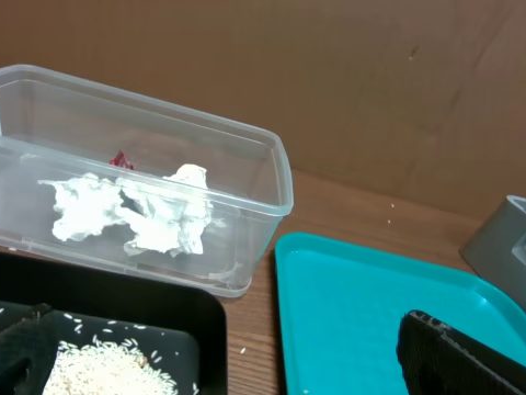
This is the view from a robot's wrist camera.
Q1. Sideways distance, fingertips to the teal tray located at (352, 286), in millimeters? Answer in JSON. Positive means left.
A1. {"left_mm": -137}

Q2. How far must the end effector move forward until its tips are level with the teal tray located at (352, 286), in millimeters? Answer in JSON.
A2. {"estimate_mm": 242}

